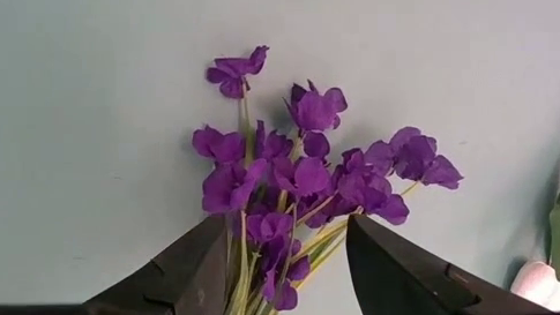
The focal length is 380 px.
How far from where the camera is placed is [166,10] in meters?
0.19

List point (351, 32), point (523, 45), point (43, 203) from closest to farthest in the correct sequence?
point (43, 203), point (351, 32), point (523, 45)

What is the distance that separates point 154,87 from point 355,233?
0.460 feet

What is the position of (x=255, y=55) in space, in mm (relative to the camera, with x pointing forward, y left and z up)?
(194, 13, 53)

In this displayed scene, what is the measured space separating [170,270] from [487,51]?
0.837 feet

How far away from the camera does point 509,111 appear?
259 millimetres

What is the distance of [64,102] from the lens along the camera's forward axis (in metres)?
0.18

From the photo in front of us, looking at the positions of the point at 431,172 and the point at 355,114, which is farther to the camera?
the point at 355,114

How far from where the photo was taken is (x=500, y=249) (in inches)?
10.51

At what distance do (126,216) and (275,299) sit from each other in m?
0.09

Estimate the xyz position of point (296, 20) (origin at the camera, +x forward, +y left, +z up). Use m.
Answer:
(0.213, -0.009, 0.077)

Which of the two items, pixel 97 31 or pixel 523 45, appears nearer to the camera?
pixel 97 31

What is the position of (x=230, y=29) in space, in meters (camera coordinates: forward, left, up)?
(0.202, 0.027, 0.070)

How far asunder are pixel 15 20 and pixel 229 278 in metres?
0.17

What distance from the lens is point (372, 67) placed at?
0.23m

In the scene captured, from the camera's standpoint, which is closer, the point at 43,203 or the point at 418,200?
the point at 43,203

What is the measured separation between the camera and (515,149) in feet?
0.86

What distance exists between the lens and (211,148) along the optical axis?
18.4 cm

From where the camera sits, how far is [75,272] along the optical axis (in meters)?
0.19

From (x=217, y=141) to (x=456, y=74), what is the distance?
161 millimetres

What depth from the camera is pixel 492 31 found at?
25.0 centimetres

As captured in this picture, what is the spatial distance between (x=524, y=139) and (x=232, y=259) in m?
0.22

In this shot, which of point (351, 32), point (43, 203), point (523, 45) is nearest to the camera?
point (43, 203)
